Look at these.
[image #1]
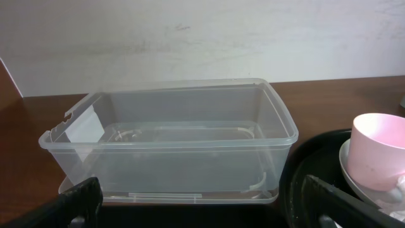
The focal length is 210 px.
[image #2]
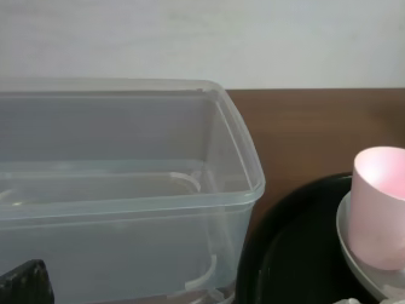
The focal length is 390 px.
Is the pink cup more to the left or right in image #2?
Right
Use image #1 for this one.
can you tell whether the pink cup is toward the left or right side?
Right
